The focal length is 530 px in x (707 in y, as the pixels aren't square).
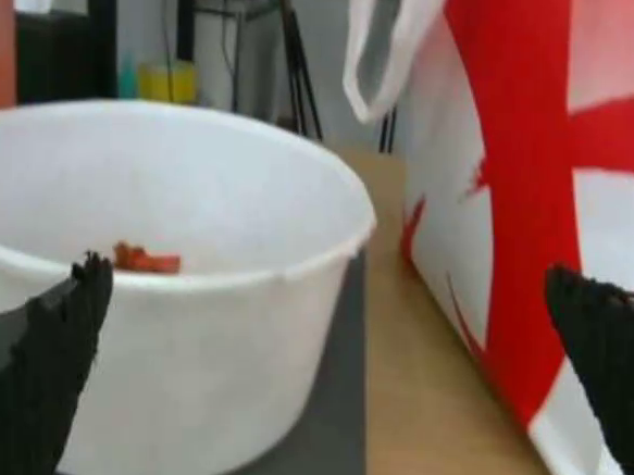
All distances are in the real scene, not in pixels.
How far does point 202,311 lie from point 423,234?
22.4 centimetres

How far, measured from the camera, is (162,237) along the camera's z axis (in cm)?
38.7

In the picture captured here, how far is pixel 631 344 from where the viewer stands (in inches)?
3.75

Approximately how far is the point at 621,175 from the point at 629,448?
164 mm

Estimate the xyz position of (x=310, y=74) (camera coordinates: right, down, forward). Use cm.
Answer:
(-3.8, -64.5, 285.9)

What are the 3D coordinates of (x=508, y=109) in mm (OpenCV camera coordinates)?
(94, -47, 270)

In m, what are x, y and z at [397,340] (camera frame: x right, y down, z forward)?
(0.056, 0.055, 0.371)

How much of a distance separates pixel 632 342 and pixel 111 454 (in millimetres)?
199

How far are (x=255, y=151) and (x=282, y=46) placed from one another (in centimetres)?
246.9

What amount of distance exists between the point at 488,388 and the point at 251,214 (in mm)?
181

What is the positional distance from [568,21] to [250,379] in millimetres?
183

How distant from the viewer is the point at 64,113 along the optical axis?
0.346m

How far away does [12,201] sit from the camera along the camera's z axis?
31.4 centimetres

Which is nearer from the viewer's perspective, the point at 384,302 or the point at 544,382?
the point at 544,382

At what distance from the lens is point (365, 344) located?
363 mm

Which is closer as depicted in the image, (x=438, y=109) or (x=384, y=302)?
(x=438, y=109)

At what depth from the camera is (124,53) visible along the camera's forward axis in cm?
110.5

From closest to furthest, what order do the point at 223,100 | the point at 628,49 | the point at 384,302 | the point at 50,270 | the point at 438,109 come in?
1. the point at 50,270
2. the point at 628,49
3. the point at 438,109
4. the point at 384,302
5. the point at 223,100

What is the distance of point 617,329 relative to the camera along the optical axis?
99mm

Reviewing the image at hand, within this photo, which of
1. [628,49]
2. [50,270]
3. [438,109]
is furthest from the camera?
[438,109]

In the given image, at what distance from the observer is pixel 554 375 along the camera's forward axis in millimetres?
262

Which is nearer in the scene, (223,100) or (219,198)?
(219,198)

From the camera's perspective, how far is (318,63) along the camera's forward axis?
2845 mm
